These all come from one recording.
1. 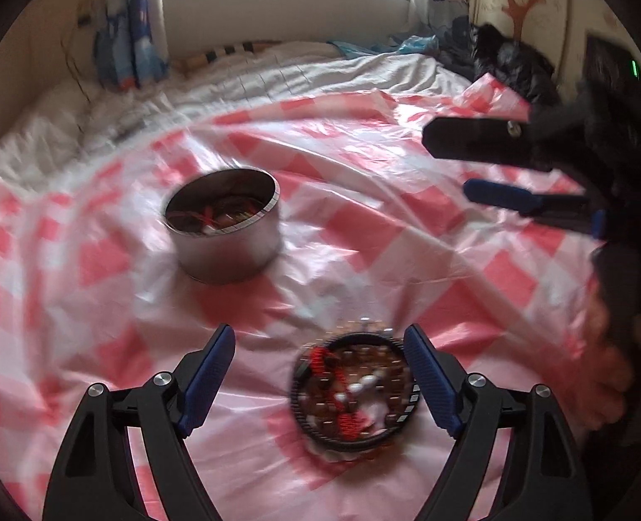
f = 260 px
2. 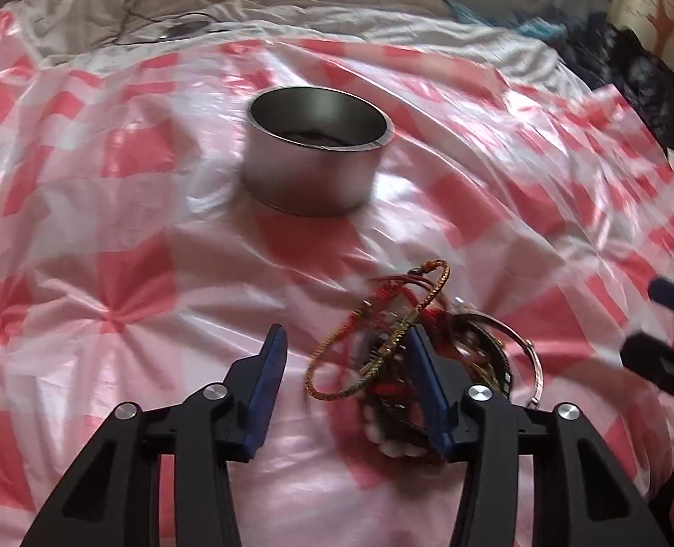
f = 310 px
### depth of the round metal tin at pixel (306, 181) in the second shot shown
6.9in

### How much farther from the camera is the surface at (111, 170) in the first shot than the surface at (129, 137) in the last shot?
3.9in

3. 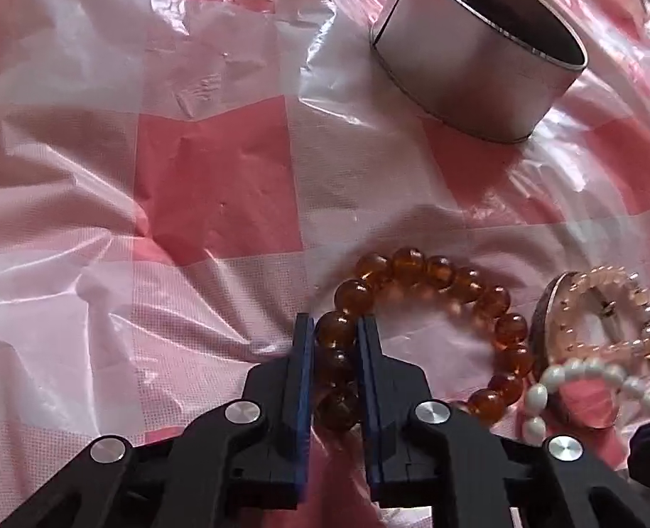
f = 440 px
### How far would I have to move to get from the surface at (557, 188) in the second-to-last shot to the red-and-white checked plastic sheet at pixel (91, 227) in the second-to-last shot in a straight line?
15.9in

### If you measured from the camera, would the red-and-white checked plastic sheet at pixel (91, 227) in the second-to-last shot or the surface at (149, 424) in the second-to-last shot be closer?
the surface at (149, 424) in the second-to-last shot

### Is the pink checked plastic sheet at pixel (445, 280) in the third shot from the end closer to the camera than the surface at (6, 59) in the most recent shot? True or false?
false

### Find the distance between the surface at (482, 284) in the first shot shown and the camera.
6.4in

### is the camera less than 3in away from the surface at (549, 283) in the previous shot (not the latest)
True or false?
false

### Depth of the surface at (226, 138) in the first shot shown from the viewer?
12.4in

